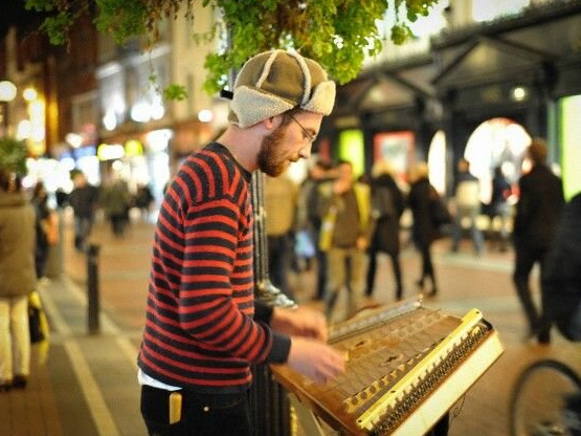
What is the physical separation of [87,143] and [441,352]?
173 feet

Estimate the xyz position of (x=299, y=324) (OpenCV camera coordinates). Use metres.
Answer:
(0.03, 0.34, 2.69)

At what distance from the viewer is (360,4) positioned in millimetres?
4561

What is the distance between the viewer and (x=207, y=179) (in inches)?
90.3

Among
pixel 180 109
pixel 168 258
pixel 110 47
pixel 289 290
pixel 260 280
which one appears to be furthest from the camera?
pixel 110 47

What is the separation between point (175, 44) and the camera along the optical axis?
40424 mm

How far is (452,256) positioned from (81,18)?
13412mm

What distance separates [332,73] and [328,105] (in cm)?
273

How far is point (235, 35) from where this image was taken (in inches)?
180

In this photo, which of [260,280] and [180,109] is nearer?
[260,280]

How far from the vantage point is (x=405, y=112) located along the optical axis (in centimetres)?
2255

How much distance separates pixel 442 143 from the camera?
21366 mm

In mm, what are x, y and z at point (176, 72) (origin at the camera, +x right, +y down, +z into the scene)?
(-5428, -6898, 40333)

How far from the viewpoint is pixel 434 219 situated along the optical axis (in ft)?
39.2

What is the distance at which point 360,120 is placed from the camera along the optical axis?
2452 centimetres

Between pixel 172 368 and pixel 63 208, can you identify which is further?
pixel 63 208

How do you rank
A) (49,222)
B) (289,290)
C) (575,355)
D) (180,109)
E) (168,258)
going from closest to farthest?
(168,258), (575,355), (289,290), (49,222), (180,109)

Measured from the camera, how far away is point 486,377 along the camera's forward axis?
7066 mm

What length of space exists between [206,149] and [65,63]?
5907 cm

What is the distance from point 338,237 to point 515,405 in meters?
5.56

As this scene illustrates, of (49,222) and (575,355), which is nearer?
(575,355)

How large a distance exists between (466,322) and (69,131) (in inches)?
2447

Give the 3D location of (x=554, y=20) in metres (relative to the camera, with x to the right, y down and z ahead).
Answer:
(5.25, -3.93, 16.74)
